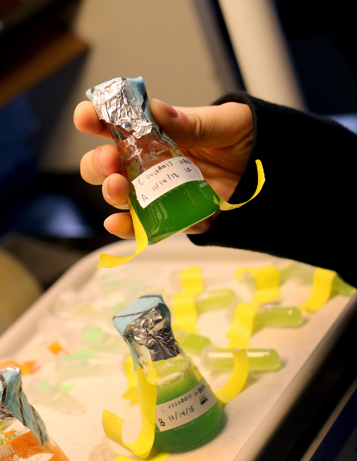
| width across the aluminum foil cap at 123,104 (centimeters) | 2.9 |
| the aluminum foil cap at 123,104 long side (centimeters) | 4.3 |
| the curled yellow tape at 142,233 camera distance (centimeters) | 32.2 |
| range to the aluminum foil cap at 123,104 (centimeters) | 32.8 |
